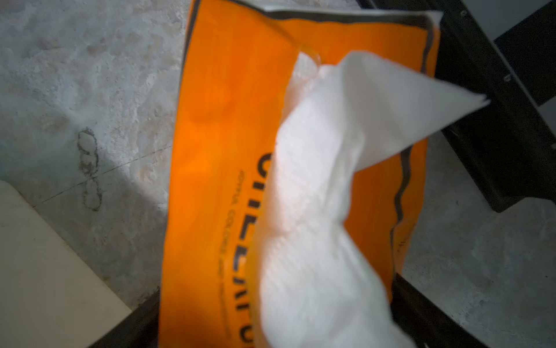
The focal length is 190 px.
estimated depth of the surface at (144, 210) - 14 centimeters
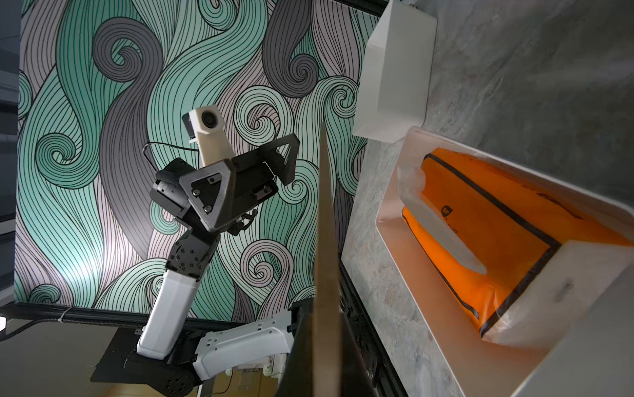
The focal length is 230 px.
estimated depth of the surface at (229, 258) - 77 centimeters
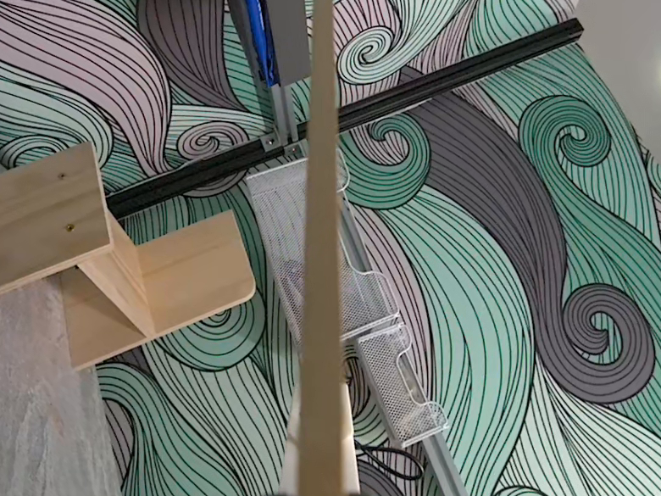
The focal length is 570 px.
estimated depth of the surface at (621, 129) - 98 centimeters
